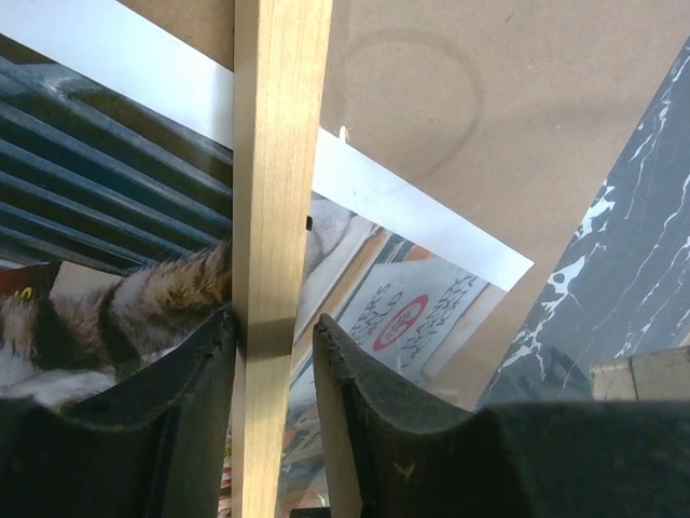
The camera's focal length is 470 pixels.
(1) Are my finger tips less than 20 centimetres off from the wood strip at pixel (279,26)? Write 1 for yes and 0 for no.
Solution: 1
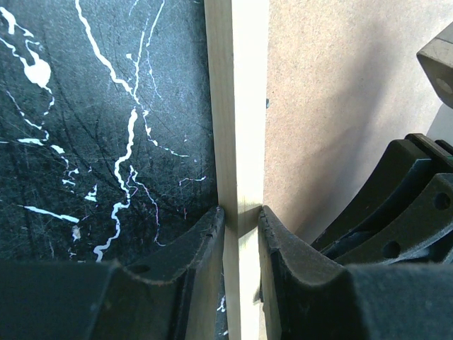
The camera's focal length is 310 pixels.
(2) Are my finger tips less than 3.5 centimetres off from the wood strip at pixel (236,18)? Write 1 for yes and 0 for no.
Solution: 0
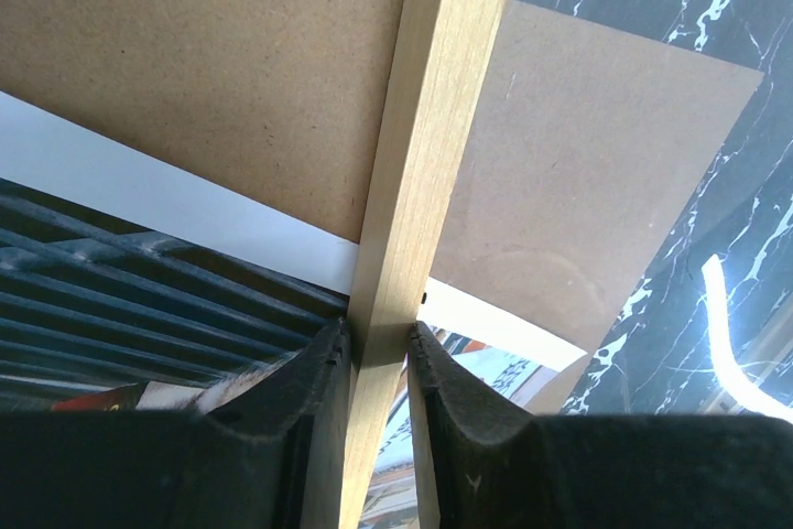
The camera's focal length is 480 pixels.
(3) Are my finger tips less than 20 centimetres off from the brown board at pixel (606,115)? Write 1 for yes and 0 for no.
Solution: 1
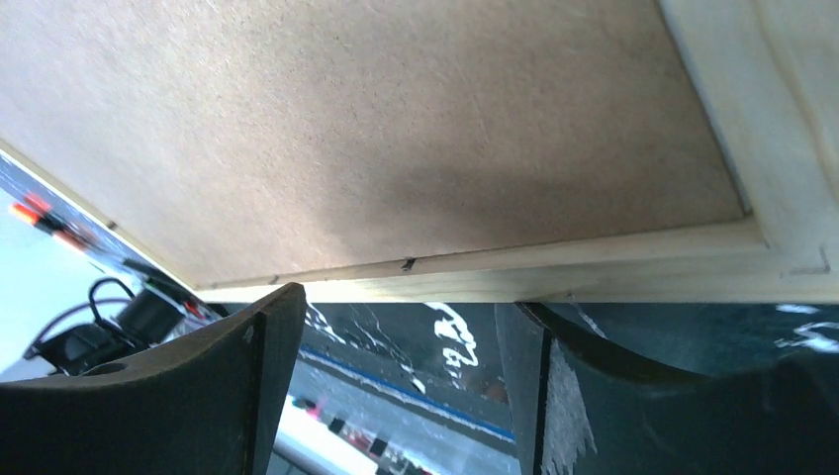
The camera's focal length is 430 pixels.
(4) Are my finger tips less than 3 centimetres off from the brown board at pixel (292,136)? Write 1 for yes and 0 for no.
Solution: 0
